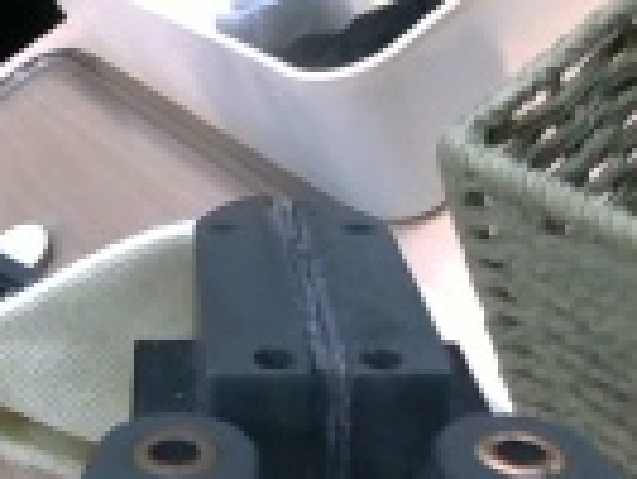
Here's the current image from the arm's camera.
* **range to the surface at (409, 371):** 8.1 cm
* **closer to viewer the surface at (294, 313) vs the surface at (562, 304):** The surface at (294, 313)
* **distance from camera to the surface at (280, 447):** 8.1 cm
* **the surface at (284, 452) range from camera:** 8.1 cm
* **distance camera to the surface at (318, 356):** 8.4 cm
* **sensor-to-surface at (395, 193) distance:** 37.3 cm
* **the surface at (318, 356) to the surface at (284, 452) straight line:** 0.8 cm
